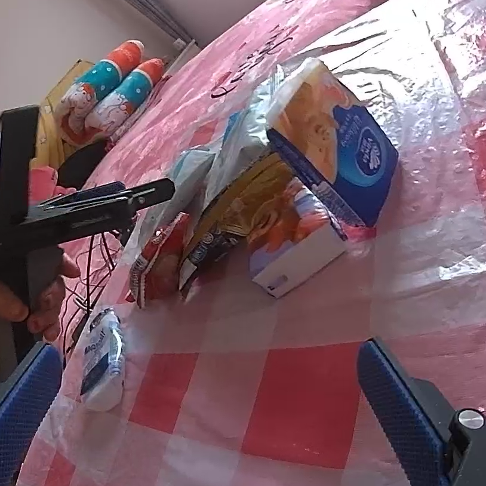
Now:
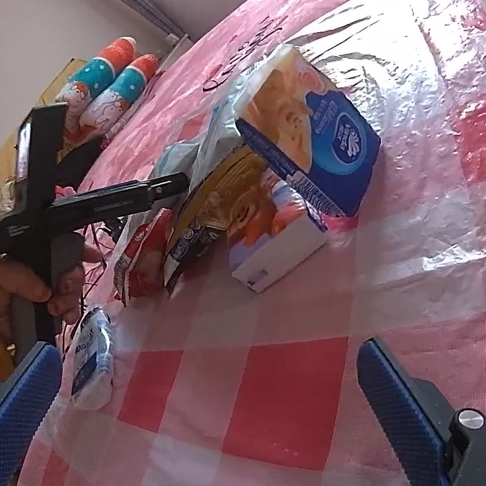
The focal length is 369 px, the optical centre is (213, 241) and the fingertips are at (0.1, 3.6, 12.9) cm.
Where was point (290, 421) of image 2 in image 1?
[310, 421]
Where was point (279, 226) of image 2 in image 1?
[302, 234]
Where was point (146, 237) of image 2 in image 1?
[164, 240]
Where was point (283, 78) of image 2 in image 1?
[312, 91]
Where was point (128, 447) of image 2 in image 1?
[139, 448]
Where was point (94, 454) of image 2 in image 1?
[102, 455]
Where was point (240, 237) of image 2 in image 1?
[262, 243]
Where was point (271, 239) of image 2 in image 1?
[295, 246]
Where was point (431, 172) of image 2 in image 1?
[447, 187]
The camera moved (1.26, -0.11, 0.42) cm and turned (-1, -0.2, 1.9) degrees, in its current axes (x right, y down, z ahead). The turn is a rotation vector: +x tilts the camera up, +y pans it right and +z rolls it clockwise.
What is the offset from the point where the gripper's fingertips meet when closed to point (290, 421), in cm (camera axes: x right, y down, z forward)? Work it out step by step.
Same point in image 1: (310, 421)
Lens distortion: too large to triangulate
Depth by eye ≈ 13.6 cm
Right of the camera ≈ 3.2 cm
Down from the camera ≈ 7.3 cm
From the fingertips = (right, down, depth) − fingertips = (3.2, 7.3, 13.6) − (0.1, 3.6, 12.9) = (3.1, 3.7, 0.7) cm
Between the fingers? no
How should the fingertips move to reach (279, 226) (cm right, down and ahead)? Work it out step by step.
Same point in image 1: (302, 234)
Lens distortion: small
Corrected for the turn = (302, 234) rotated by (1, 0.2, -1.9) degrees = (303, 225)
Shift in x = 303 − 279 = 24 px
Pixels from centre = 303 − 213 = 90 px
Depth = (focal length × move right − pixels from centre × move ahead) ÷ shift = (369 × 1.26 − 90 × 0.42) ÷ 24 = (464.94 − 37.8) ÷ 24 = 427.14 ÷ 24 = 17.8 cm
Right of the camera = (x − centre x) × depth ÷ focal length = (279 − 213) × 17.8 ÷ 369 = 3.2 cm
Down from the camera = (y − centre y) × depth ÷ focal length = (226 − 241) × 17.8 ÷ 369 = -0.7 cm
From the fingertips = (right, down, depth) − fingertips = (3.2, -0.7, 17.8) − (0.1, 3.6, 12.9) = (3.1, -4.3, 4.9) cm
Between the fingers? no
